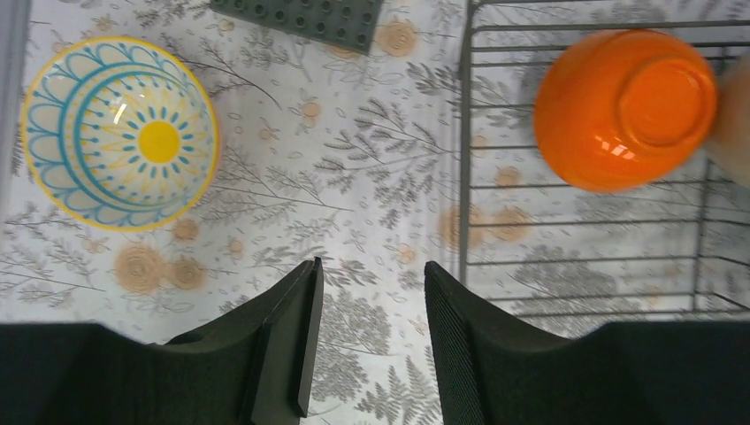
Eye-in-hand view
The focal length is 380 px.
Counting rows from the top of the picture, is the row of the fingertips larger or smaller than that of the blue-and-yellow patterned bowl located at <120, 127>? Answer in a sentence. The row number is larger for the fingertips.
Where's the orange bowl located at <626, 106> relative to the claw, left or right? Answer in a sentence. For alignment with the orange bowl located at <626, 106>, the direction of travel is right.
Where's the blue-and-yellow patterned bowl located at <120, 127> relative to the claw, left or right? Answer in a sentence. For alignment with the blue-and-yellow patterned bowl located at <120, 127>, the direction of travel is left.
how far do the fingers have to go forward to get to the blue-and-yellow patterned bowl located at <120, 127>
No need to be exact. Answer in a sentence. Ignoring sideways offset, the blue-and-yellow patterned bowl located at <120, 127> is ahead of the fingertips along the gripper's axis by 15 centimeters.
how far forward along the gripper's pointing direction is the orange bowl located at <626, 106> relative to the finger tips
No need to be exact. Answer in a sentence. Along where the gripper points, the separation between its tips and the orange bowl located at <626, 106> is 12 centimeters.
